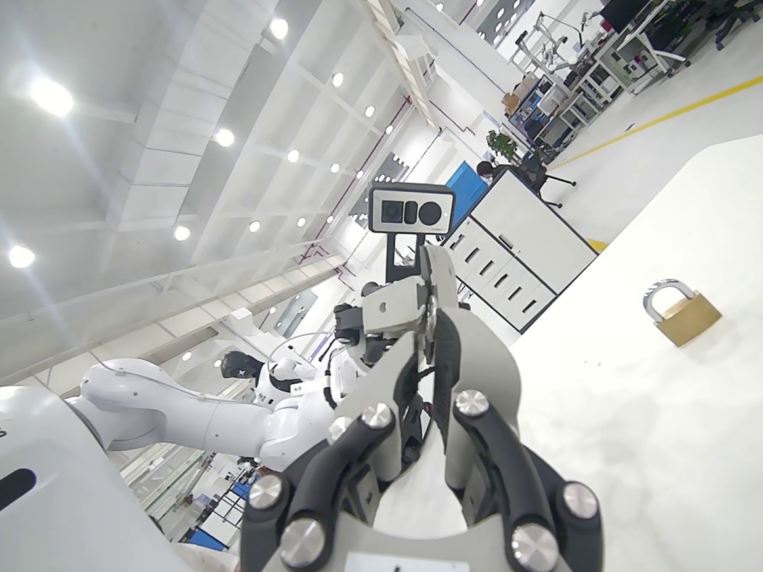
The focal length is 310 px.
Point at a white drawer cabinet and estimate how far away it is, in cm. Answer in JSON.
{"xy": [508, 255], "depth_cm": 211.3}
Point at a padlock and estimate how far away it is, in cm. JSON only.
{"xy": [681, 313], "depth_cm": 26.7}
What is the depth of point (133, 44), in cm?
208.1
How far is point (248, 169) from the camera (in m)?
4.03
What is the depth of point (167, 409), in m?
0.49
